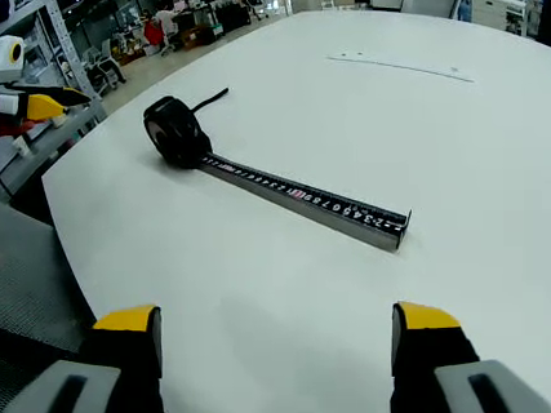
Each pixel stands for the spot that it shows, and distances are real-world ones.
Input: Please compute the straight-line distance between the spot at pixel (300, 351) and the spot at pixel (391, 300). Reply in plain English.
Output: The real-world distance between the spot at pixel (300, 351) and the spot at pixel (391, 300) is approximately 7.3 cm.
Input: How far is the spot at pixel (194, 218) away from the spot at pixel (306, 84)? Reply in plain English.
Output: Measured point to point, the spot at pixel (194, 218) and the spot at pixel (306, 84) are 29.5 cm apart.
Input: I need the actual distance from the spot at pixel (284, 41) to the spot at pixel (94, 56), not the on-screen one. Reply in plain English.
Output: The Euclidean distance from the spot at pixel (284, 41) to the spot at pixel (94, 56) measures 490.3 cm.
